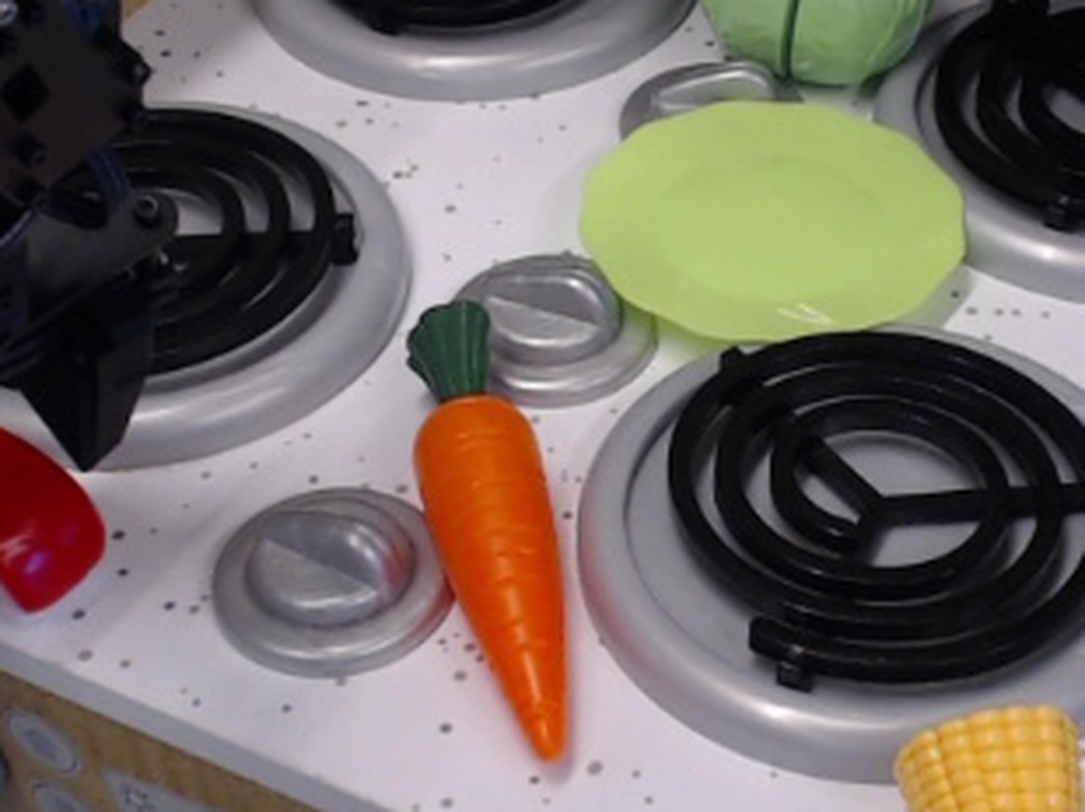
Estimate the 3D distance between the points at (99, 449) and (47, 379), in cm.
1.9
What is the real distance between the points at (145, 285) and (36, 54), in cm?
11.3
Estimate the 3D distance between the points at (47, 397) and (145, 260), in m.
0.05
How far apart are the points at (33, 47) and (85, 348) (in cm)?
11.1
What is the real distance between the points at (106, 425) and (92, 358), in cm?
3.1
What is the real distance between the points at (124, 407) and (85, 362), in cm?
2.3
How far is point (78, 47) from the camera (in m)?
0.34
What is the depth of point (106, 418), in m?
0.45
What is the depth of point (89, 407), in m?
0.45
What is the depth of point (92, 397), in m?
0.44
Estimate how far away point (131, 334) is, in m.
0.43
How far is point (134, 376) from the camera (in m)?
0.44
